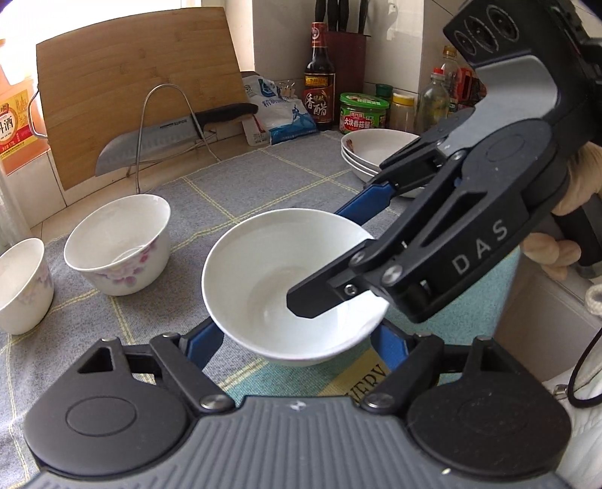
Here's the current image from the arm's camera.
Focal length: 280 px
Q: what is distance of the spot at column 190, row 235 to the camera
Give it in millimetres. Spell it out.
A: two hundred ninety-one millimetres
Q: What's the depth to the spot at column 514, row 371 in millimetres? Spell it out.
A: sixty-three millimetres
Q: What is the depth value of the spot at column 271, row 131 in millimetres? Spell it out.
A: four hundred ninety-two millimetres
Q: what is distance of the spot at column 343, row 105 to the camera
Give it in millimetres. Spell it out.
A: five hundred twelve millimetres
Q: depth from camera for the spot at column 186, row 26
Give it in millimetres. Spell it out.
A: three hundred forty millimetres
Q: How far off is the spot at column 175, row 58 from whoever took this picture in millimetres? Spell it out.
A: three hundred fifty millimetres
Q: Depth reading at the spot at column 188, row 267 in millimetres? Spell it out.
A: two hundred fifty-four millimetres
